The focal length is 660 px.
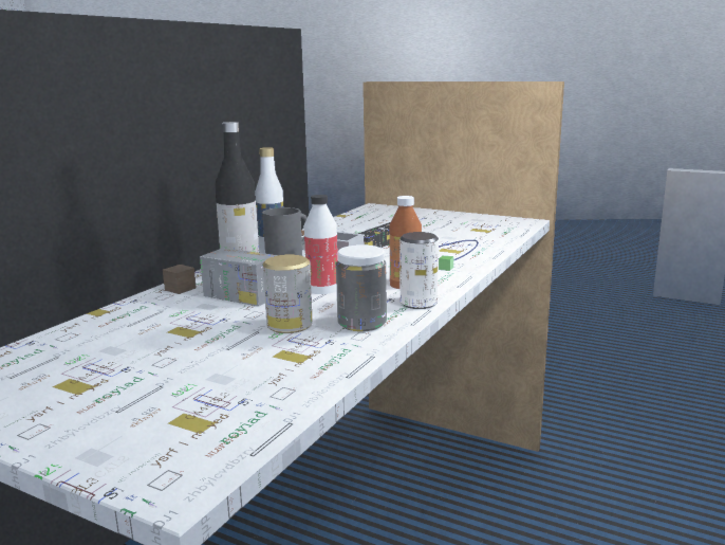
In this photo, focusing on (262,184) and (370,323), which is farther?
(262,184)

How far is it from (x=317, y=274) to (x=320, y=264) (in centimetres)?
2.1

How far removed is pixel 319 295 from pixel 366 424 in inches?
39.71

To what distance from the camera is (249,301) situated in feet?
3.822

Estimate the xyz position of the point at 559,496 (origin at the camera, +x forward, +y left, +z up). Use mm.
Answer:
(1744, -519, -590)

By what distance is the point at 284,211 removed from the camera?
144.1cm

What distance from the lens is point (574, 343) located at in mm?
2677

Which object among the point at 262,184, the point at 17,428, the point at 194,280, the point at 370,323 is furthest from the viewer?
the point at 262,184

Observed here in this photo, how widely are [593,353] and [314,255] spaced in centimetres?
173.6

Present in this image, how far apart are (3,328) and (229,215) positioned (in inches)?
18.78

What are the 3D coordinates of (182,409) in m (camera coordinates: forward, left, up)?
(0.820, 0.222, -0.168)

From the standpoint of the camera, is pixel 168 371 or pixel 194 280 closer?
pixel 168 371

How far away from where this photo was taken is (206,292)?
3.969 ft

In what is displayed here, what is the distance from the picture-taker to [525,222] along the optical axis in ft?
5.637

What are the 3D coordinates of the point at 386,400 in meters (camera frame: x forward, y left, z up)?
(2.164, -0.078, -0.417)

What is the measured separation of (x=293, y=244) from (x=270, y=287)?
1.246 feet

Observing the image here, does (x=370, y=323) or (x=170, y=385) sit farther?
(x=370, y=323)

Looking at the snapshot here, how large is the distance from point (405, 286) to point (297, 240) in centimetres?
35.7

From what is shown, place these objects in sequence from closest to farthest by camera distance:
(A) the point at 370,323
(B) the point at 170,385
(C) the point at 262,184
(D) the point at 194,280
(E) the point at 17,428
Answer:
(E) the point at 17,428 < (B) the point at 170,385 < (A) the point at 370,323 < (D) the point at 194,280 < (C) the point at 262,184

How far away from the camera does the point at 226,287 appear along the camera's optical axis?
1182mm

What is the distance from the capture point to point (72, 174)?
134.5 cm

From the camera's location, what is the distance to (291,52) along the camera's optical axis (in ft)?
6.348

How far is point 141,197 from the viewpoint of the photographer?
59.49 inches
